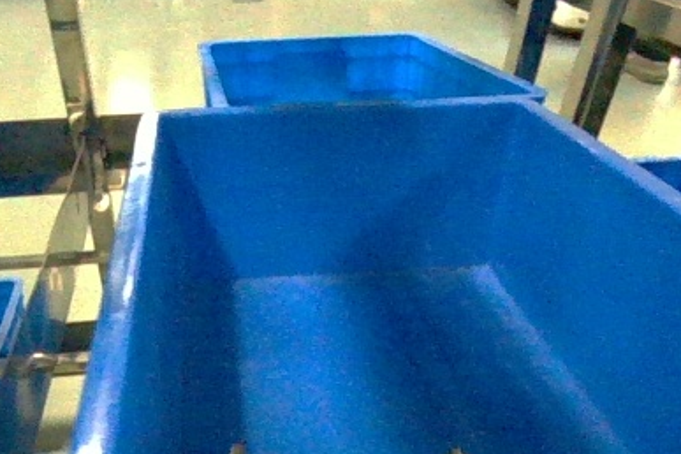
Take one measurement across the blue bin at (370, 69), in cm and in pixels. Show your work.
Actual size ≈ 33.8 cm
Opposite edges: (203, 72), (493, 67)
Size in pixels = sqrt((493 - 203)^2 + (72 - 67)^2) = 290 px
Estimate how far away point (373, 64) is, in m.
1.035
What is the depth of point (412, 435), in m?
0.535
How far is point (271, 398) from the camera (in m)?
0.572
